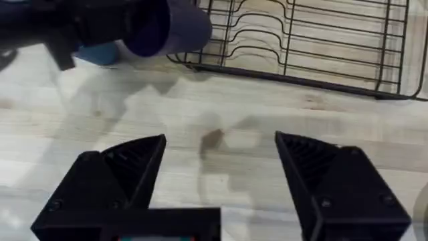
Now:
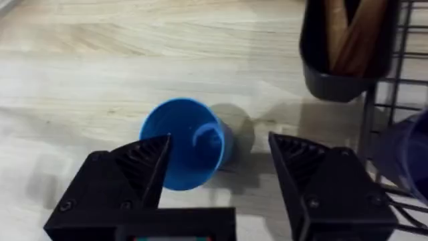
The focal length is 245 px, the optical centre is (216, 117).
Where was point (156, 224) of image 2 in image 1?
on the gripper
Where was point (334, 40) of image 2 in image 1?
out of view
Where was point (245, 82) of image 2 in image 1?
hidden
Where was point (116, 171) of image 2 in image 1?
on the gripper
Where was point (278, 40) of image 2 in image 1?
out of view
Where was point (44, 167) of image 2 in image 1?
out of view
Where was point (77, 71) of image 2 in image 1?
out of view
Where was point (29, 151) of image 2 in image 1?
out of view
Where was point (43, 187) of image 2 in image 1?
out of view
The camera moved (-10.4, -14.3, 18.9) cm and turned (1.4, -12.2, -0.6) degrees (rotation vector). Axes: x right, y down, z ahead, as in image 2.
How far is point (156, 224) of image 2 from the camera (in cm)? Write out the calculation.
Same point in image 1: it moves with the camera, so can't triangulate
Depth ≈ 10.0 cm
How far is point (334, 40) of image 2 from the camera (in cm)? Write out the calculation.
Same point in image 1: out of view, so can't triangulate
Depth ≈ 19.5 cm
